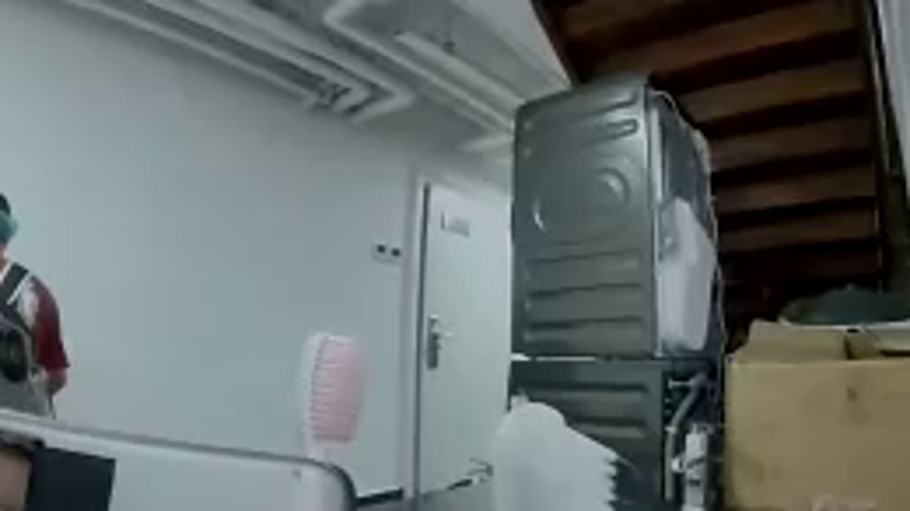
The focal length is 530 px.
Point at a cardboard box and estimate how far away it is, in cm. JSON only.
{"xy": [901, 421], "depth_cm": 81.7}
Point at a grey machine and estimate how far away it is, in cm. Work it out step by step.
Pixel: (621, 327)
Opposite edges: (616, 82), (616, 453)
Size in pixels = 453 - 82 = 371 px
True size: about 108.9 cm
Distance from the camera = focal length * true size / size in pixels = 530 * 108.9 / 371 = 155.6 cm
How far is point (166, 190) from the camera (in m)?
2.179
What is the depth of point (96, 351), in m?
1.891
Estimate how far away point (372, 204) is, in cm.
308.6
